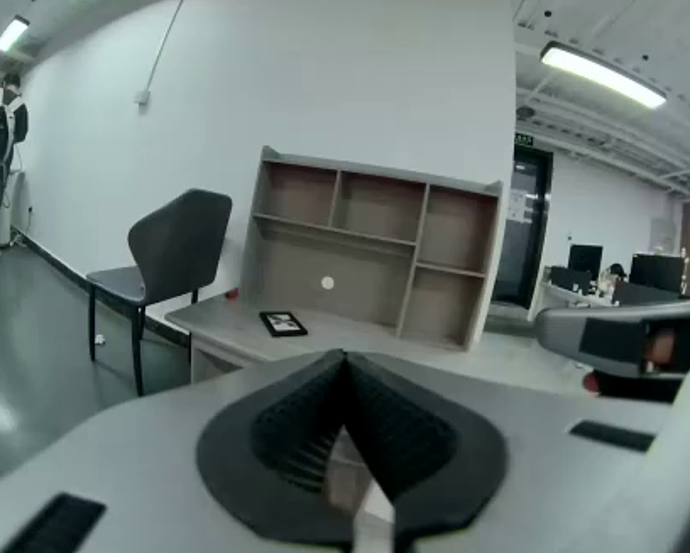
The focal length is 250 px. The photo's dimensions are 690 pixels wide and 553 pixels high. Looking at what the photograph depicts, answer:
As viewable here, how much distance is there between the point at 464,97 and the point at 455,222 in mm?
533

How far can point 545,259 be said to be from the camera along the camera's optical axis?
3.187 m

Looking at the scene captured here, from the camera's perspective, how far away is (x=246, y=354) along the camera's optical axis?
25.48 inches

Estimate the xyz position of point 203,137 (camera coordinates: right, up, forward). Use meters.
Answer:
(-0.705, 0.660, 1.035)

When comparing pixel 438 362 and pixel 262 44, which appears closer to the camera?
pixel 438 362

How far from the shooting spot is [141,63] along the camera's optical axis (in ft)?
3.359

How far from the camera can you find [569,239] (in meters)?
3.079

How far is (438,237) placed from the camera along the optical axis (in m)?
0.942

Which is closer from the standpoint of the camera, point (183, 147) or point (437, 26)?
point (437, 26)

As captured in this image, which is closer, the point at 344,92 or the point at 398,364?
the point at 398,364

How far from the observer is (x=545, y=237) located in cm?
314.1

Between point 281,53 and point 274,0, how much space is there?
0.410 meters

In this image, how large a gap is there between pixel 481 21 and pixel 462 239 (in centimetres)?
104.7

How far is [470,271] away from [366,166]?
55.6cm

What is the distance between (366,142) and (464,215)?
0.486 metres

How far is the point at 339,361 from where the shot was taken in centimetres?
11.2

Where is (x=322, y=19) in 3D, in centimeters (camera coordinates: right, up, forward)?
(-10.9, 121.9, 84.3)

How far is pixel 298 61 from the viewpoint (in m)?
0.903

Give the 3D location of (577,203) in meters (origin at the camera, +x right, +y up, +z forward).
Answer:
(3.524, 0.935, 2.971)

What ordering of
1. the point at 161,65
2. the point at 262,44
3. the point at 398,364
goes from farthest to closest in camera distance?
the point at 161,65 > the point at 262,44 > the point at 398,364

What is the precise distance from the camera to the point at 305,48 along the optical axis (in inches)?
34.84

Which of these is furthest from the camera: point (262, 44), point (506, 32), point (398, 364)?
point (262, 44)

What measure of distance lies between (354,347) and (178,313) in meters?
0.552
